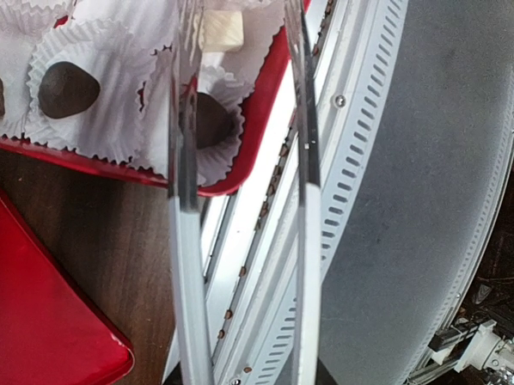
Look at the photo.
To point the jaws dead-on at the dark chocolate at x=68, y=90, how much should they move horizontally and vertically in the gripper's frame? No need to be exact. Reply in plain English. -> Go 10 centimeters left and 10 centimeters up.
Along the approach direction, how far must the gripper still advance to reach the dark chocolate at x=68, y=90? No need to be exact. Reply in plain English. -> About 8 centimeters along the axis.
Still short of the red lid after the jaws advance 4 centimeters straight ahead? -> Yes
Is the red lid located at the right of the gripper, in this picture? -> No
